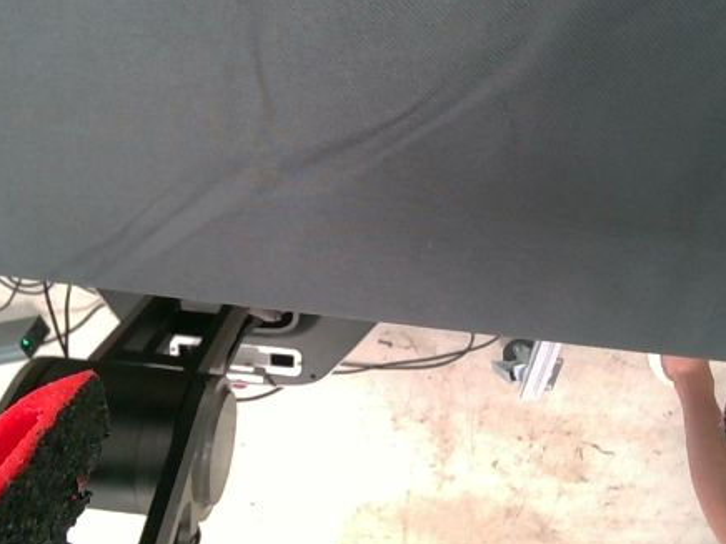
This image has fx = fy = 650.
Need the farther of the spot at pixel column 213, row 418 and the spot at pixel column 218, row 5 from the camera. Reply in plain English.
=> The spot at pixel column 213, row 418 is the farther one.
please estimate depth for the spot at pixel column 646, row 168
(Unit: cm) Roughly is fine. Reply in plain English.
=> I'd say 20 centimeters.
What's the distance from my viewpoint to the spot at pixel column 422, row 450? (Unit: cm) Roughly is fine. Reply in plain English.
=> Its depth is about 176 centimeters.
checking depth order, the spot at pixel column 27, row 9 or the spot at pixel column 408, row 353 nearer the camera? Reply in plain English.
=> The spot at pixel column 27, row 9 is nearer.
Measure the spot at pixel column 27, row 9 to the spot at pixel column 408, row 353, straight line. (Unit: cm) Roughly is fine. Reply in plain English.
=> ~141 centimeters
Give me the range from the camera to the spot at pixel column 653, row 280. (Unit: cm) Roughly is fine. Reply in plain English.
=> 23 centimeters, roughly.
